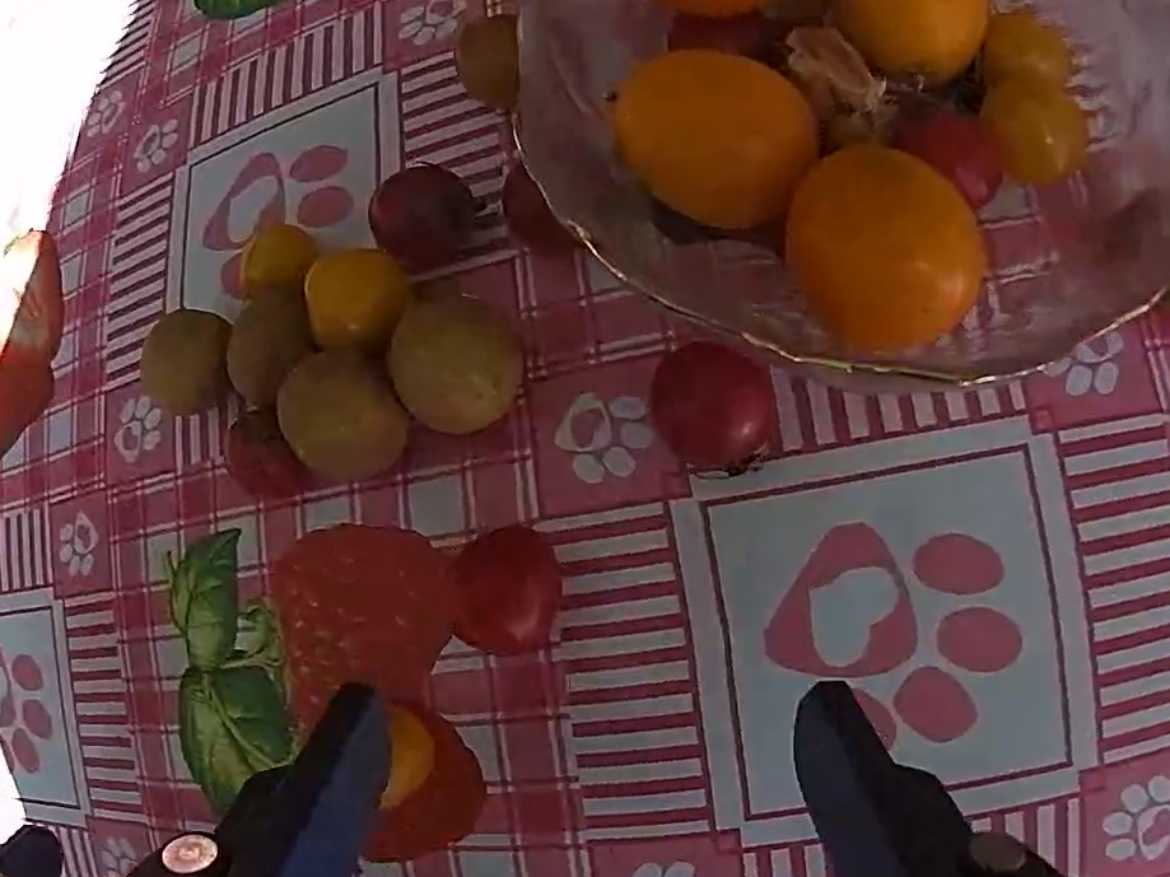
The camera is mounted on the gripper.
> Name the smaller of the two real objects: the yellow fruit at pixel x=719, y=133 or the dark red tomato at pixel x=507, y=575.
the dark red tomato
> Which vertical direction in the frame gets the yellow fruit at pixel x=719, y=133 over to the dark red tomato at pixel x=507, y=575?
down
> Look at the red cherry tomato at pixel x=945, y=139: is the yellow fruit at pixel x=719, y=133 to its left or its right in the photo?
left
> Which side of the image would the red cherry tomato at pixel x=945, y=139 move toward on its way to the dark red tomato at pixel x=507, y=575, the left or the right?
left
